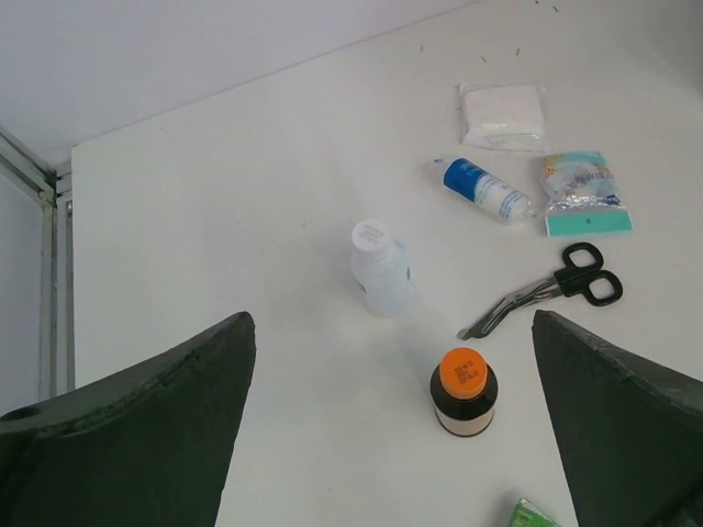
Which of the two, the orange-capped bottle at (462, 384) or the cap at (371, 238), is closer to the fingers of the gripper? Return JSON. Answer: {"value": "orange-capped bottle"}
